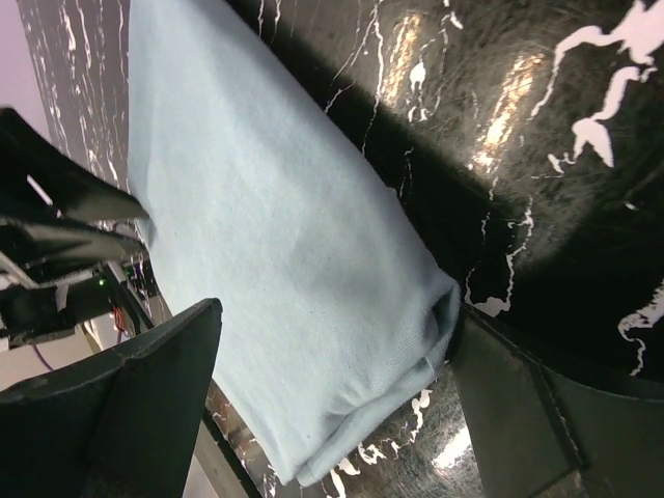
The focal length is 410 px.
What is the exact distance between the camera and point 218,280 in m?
0.246

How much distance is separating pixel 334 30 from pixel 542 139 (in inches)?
3.50

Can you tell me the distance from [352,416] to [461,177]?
119mm

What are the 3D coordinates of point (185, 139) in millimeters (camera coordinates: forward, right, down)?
(230, -86, -65)

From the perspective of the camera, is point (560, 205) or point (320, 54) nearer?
point (560, 205)

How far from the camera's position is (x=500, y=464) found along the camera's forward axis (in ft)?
0.330

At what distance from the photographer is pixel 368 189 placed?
0.138m

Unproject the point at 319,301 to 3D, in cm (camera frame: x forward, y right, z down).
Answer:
(17.2, -0.7, 2.0)

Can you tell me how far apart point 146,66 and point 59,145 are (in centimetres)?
51.8

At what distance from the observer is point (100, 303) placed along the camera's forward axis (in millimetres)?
608

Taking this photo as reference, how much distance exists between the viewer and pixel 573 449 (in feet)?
0.228

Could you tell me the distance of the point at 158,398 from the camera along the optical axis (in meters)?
0.097

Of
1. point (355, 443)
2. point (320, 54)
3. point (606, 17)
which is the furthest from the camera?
point (355, 443)

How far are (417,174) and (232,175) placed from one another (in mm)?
95

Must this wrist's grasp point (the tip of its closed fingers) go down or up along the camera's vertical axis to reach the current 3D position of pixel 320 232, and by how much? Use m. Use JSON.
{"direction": "up", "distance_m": 0.027}

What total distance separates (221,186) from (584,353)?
17.2 cm

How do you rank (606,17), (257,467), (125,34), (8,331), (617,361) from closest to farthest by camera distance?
(606,17)
(617,361)
(125,34)
(257,467)
(8,331)

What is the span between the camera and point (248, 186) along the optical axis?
7.40 inches

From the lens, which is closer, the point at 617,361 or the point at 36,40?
the point at 617,361

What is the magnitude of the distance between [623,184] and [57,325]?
660 mm

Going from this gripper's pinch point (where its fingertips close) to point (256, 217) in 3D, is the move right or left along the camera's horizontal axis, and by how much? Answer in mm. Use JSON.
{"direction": "left", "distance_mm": 35}

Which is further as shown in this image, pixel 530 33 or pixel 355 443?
pixel 355 443

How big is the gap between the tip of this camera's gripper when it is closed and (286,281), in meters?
0.044

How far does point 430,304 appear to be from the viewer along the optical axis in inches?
5.04

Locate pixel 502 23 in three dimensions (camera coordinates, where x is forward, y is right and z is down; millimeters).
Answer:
(109, 45, -62)

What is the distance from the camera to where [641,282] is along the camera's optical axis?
0.103m

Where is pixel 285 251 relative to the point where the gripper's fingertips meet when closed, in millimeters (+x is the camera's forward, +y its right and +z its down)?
(32, -21, -20)
